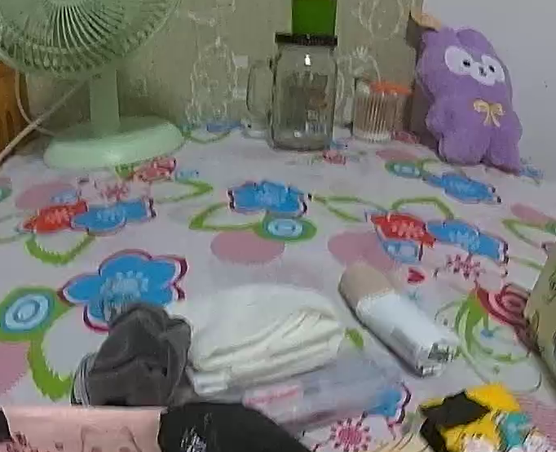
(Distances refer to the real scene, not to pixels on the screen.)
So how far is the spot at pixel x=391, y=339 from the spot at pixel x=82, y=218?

It comes to 28.4 centimeters.

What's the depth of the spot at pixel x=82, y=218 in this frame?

Estimated at 41.1 centimeters.

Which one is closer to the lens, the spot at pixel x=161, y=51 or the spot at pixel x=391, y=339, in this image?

The spot at pixel x=391, y=339 is in front.

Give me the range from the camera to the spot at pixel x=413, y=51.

About 69.7 centimeters.

